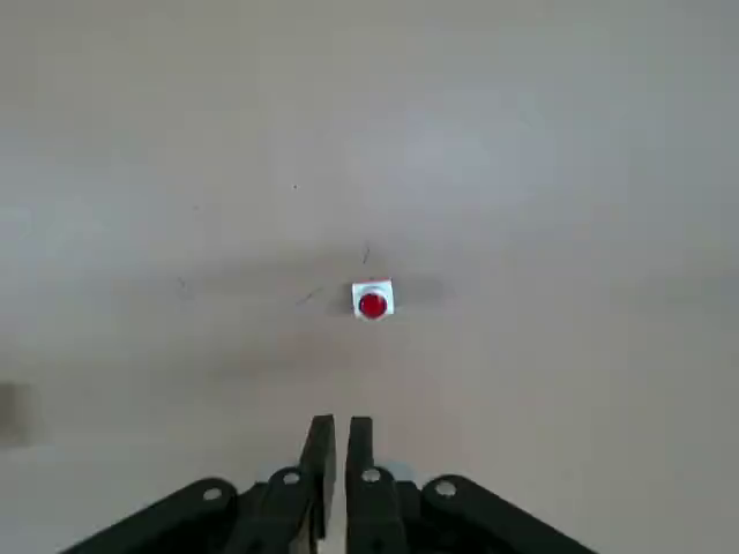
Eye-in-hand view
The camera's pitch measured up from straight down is 9 degrees.
